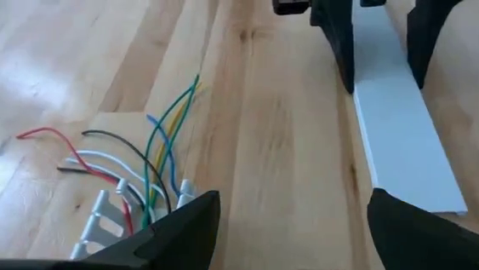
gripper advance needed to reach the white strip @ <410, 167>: 7 centimeters
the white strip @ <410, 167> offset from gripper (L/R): right 9 centimeters
